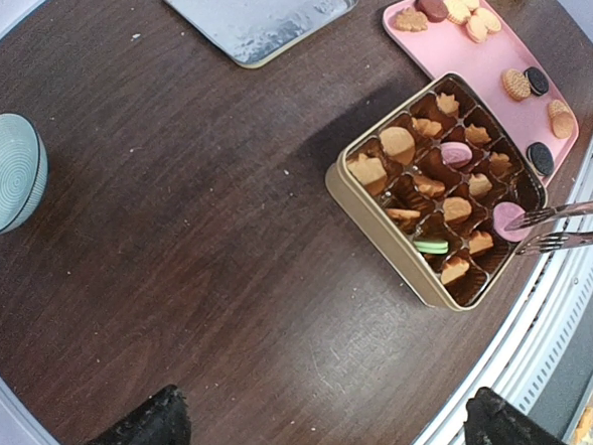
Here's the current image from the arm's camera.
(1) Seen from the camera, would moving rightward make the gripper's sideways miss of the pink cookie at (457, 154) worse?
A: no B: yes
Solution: A
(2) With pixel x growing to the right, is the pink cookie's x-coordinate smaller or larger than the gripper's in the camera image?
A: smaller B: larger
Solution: B
